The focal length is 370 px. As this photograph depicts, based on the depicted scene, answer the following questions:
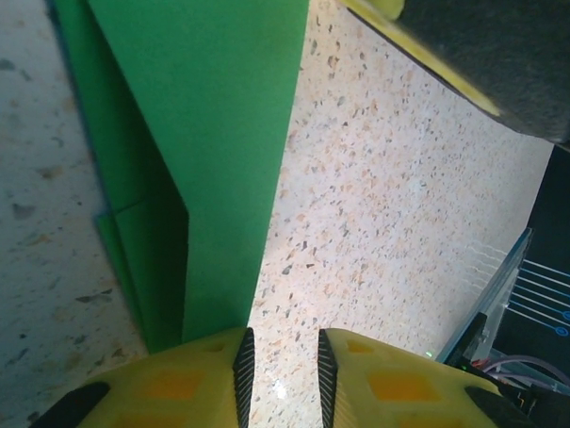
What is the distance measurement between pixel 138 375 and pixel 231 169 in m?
0.045

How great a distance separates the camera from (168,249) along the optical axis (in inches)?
3.14

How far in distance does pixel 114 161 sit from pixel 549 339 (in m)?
0.788

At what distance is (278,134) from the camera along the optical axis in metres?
0.090

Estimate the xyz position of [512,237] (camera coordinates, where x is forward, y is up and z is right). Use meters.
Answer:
(0.453, -0.028, 0.281)

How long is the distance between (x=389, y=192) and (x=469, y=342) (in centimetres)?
35.0

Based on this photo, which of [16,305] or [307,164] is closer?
[16,305]

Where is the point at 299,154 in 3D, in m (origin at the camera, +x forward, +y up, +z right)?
(0.103, 0.017, 0.004)

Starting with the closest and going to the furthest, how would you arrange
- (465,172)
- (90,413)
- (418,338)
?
1. (90,413)
2. (465,172)
3. (418,338)

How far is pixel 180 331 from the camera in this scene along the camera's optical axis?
3.53 inches

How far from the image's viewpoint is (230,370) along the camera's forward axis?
6.7cm

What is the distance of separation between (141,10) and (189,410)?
64 millimetres

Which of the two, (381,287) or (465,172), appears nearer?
(381,287)

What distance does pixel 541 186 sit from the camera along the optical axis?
0.554 metres

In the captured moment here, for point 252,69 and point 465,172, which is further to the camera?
point 465,172

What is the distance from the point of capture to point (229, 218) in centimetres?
8.7

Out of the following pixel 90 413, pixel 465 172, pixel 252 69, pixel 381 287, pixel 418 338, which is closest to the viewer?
pixel 90 413

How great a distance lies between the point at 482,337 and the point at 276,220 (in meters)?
0.468

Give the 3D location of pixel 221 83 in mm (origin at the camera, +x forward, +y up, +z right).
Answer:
(74, 26, -13)

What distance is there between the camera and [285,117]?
0.089m

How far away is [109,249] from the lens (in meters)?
0.070

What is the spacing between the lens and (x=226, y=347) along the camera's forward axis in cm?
7.7

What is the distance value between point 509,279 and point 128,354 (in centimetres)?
60.8
